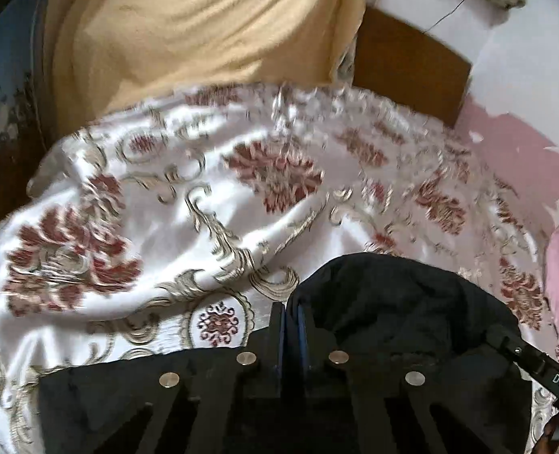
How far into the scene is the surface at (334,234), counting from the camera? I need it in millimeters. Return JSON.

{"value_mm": 300}

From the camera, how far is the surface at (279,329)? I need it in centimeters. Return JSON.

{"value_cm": 9.3}

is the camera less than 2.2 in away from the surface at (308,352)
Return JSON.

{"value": false}

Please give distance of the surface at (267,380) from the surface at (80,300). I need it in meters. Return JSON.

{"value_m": 0.172}

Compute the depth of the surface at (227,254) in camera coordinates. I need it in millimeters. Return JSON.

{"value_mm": 230}

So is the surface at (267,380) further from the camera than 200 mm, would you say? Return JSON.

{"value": false}

